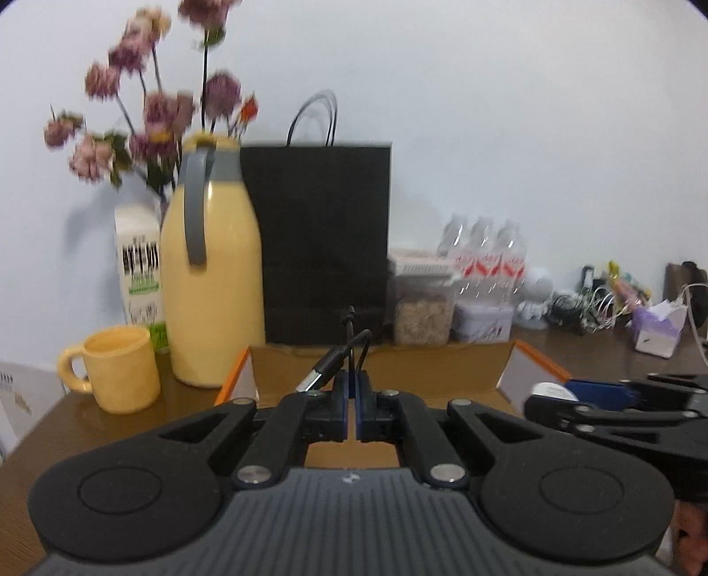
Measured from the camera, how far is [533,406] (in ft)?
0.547

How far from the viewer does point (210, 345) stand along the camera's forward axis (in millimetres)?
369

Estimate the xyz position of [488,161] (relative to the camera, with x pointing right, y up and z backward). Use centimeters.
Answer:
(28.7, 28.1, -61.2)

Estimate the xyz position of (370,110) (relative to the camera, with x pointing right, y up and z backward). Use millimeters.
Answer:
(36, 355, -562)

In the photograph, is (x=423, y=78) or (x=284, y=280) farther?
(x=423, y=78)

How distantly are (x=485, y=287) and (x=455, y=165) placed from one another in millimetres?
253

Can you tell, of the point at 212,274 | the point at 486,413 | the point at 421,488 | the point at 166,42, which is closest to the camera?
the point at 421,488

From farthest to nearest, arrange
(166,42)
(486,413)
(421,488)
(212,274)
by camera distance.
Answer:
(166,42) → (212,274) → (486,413) → (421,488)

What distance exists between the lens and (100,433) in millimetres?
254

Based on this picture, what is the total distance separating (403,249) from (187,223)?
1.324ft

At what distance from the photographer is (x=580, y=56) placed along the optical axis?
55.4 cm

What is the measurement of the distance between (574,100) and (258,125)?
2.517ft

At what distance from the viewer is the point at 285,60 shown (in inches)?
20.27

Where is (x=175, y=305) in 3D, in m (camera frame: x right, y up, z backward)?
(-0.212, -0.012, -0.358)

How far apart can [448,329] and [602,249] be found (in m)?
0.561

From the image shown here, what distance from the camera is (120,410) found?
0.972ft

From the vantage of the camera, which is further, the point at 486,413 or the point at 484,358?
the point at 484,358

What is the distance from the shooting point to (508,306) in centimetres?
56.9

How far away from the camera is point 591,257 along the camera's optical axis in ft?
2.288

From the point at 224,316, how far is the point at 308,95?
1.458ft

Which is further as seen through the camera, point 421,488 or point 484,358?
point 484,358

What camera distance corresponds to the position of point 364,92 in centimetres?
55.2

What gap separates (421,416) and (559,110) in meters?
0.856
